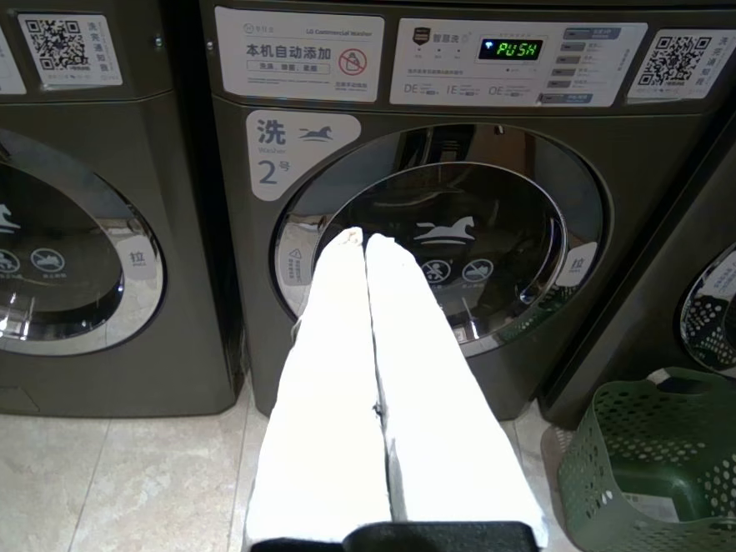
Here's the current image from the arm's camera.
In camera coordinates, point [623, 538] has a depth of 1.087 meters.
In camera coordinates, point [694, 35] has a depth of 0.675 meters.
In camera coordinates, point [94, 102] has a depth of 0.681 meters.
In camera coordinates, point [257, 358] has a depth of 1.150 meters.
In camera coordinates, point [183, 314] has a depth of 1.027 meters.
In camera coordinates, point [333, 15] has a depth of 0.614 meters.
